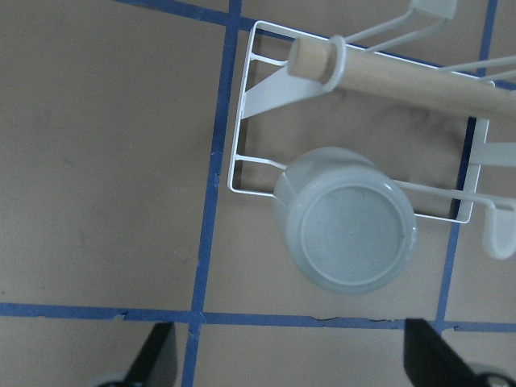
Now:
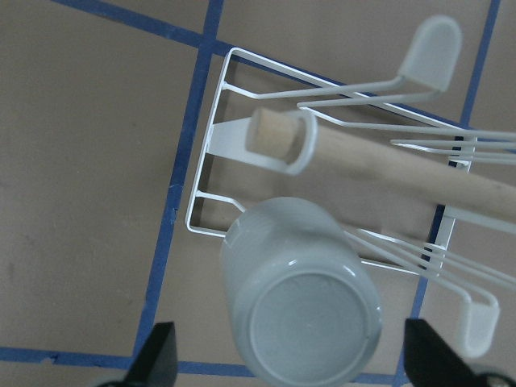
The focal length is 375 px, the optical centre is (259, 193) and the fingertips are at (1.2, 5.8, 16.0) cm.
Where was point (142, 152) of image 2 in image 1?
[184, 125]
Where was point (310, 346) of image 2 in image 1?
[354, 250]
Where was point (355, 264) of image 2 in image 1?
[386, 179]
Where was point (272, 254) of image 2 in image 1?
[314, 177]
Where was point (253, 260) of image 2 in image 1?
[298, 186]
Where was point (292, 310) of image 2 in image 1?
[335, 221]
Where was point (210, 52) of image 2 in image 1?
[237, 28]
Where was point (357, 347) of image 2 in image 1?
[395, 247]
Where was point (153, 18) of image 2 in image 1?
[184, 3]
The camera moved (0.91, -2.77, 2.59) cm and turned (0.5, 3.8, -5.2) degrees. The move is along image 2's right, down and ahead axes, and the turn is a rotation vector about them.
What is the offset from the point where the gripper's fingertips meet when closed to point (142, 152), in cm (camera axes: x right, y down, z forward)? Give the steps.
Match in image 1: (184, 125)
Lens distortion: small
With the camera's turn undone = (184, 125) rotated by (-0.5, -3.8, 5.2) degrees = (164, 120)
Parallax in y = 120 - 152 = -32 px
Pixels from centre = 120 - 193 = -73 px
Depth = (focal length × move down - pixels from centre × move ahead) / parallax = (375 × (-2.77) - (-73) × 2.59) / (-32) = (-1038.75 - (-189.07)) / (-32) = -849.68 / (-32) = 26.6 cm
Right of the camera = (x - centre x) × depth / focal length = (142 - 259) × 26.6 / 375 = -8.3 cm
Down from the camera = (y - centre y) × depth / focal length = (152 - 193) × 26.6 / 375 = -2.9 cm
From the fingertips = (right, down, depth) - fingertips = (-8.3, -2.9, 26.6) - (1.2, 5.8, 16.0) = (-9.5, -8.7, 10.6) cm
Would the fingertips close on that exact spot? no
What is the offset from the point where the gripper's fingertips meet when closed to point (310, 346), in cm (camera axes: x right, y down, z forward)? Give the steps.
Match in image 1: (354, 250)
Lens distortion: small
With the camera's turn undone = (354, 250) rotated by (-0.5, -3.8, 5.2) degrees = (322, 260)
Parallax in y = 260 - 346 = -86 px
Pixels from centre = 260 - 193 = 67 px
Depth = (focal length × move down - pixels from centre × move ahead) / parallax = (375 × (-2.77) - 67 × 2.59) / (-86) = (-1038.75 - 173.53) / (-86) = -1212.28 / (-86) = 14.1 cm
Right of the camera = (x - centre x) × depth / focal length = (310 - 259) × 14.1 / 375 = 1.9 cm
Down from the camera = (y - centre y) × depth / focal length = (346 - 193) × 14.1 / 375 = 5.8 cm
From the fingertips = (right, down, depth) - fingertips = (1.9, 5.8, 14.1) - (1.2, 5.8, 16.0) = (0.7, 0.0, -1.9) cm
Would the fingertips close on that exact spot? yes
